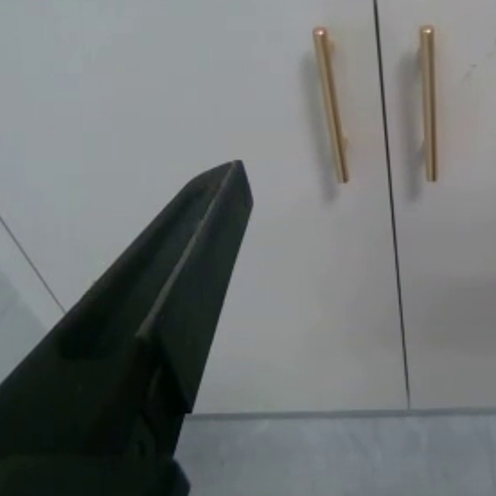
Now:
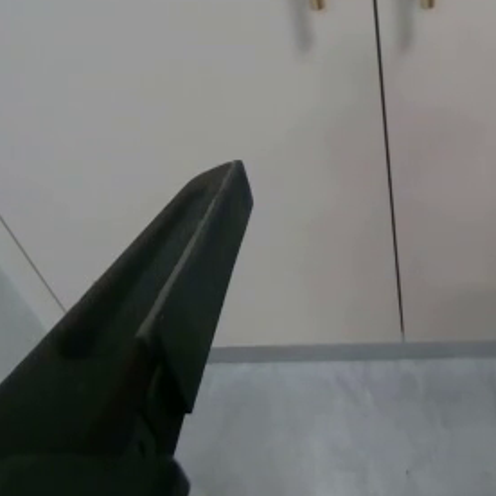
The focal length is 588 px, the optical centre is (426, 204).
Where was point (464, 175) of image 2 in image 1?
[462, 285]
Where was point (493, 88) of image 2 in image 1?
[486, 225]
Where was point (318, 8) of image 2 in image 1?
[344, 180]
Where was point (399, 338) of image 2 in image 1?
[405, 405]
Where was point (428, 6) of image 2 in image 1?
[432, 179]
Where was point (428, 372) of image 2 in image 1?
[431, 428]
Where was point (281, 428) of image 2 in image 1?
[301, 480]
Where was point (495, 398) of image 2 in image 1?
[489, 452]
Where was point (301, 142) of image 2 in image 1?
[324, 264]
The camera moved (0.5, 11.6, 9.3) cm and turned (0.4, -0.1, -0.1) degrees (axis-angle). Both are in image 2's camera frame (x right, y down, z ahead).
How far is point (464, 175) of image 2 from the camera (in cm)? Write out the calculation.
In image 1: (462, 285)
Lens distortion: small
With the camera's turn undone = (462, 285) rotated by (-0.4, 0.1, 0.1) degrees = (463, 289)
Shift in y = 289 − 175 = 114 px
Pixels from centre = 289 − 204 = 85 px
Depth = (focal length × move down − pixels from centre × move ahead) ÷ shift = (588 × 11.6 − 85 × 9.3) ÷ 114 = (6820.8 − 790.5) ÷ 114 = 6030.3 ÷ 114 = 52.9 cm
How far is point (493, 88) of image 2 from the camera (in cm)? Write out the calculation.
In image 1: (486, 225)
Lens distortion: small
With the camera's turn undone = (486, 225) rotated by (-0.4, 0.1, 0.1) degrees = (487, 229)
Shift in y = 229 − 88 = 141 px
Pixels from centre = 229 − 204 = 25 px
Depth = (focal length × move down − pixels from centre × move ahead) ÷ shift = (588 × 11.6 − 25 × 9.3) ÷ 141 = (6820.8 − 232.5) ÷ 141 = 6588.3 ÷ 141 = 46.7 cm
